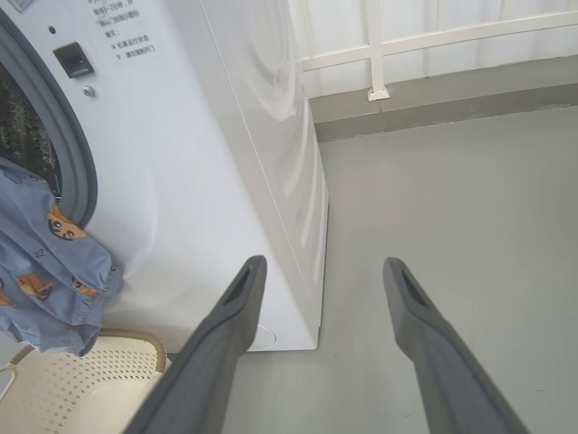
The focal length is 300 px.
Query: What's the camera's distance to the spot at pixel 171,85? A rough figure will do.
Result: 0.21 meters.
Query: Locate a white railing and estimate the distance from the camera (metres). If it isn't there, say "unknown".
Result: 471,30, 0.79 meters
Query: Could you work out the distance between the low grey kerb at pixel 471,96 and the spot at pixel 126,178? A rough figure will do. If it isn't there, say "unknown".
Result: 0.92 meters.
